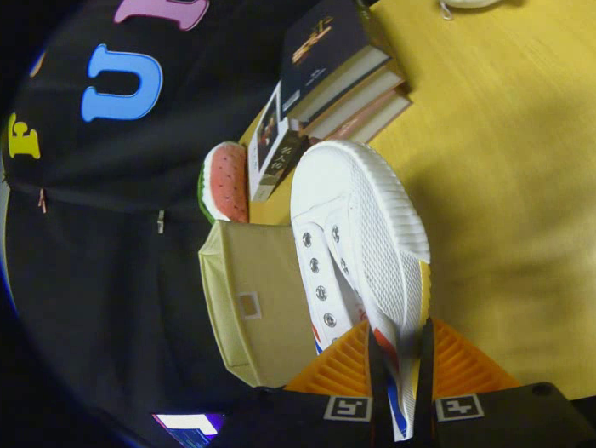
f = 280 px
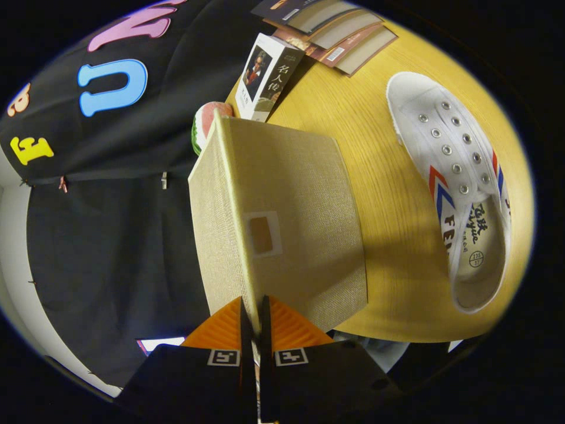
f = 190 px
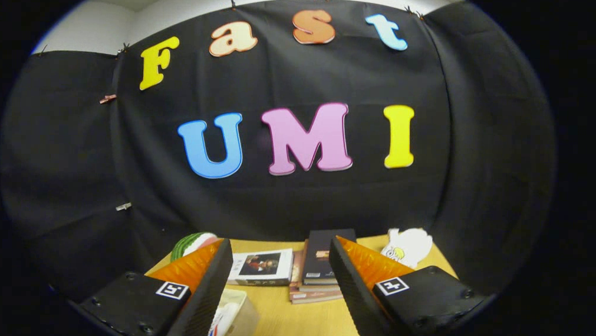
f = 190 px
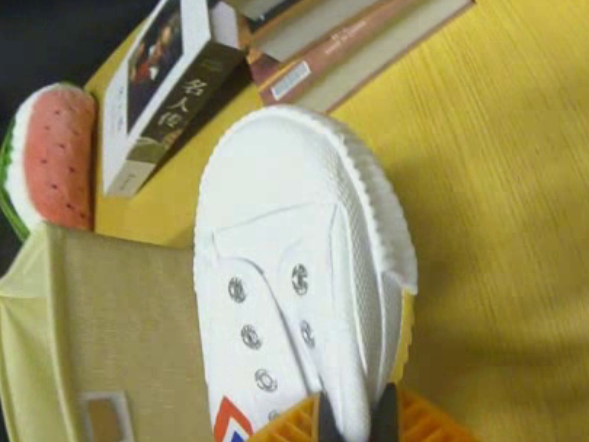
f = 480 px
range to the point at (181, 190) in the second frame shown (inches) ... 43
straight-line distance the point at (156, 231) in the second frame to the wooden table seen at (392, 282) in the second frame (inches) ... 45
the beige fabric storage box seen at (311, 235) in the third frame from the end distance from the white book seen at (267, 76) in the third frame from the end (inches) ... 13
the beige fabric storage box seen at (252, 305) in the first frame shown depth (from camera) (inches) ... 15
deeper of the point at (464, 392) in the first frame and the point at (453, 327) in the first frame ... point at (453, 327) in the first frame
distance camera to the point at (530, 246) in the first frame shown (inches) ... 8
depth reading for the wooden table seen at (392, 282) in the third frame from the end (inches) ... 9
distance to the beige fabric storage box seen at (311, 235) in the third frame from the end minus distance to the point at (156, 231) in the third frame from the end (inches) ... -30
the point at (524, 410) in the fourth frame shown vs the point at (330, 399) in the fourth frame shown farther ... point at (524, 410) in the fourth frame shown
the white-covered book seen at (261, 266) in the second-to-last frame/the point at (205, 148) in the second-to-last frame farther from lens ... point at (205, 148) in the second-to-last frame
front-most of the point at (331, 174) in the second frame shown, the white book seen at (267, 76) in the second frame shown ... point at (331, 174) in the second frame shown
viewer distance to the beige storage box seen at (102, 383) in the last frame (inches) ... 10
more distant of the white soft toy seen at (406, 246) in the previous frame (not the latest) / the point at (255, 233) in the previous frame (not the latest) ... point at (255, 233) in the previous frame (not the latest)
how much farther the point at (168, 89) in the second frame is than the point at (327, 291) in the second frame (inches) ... 14
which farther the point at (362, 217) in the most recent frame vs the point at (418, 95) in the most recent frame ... point at (418, 95) in the most recent frame
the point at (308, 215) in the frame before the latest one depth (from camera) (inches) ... 37
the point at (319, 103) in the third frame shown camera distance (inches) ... 32
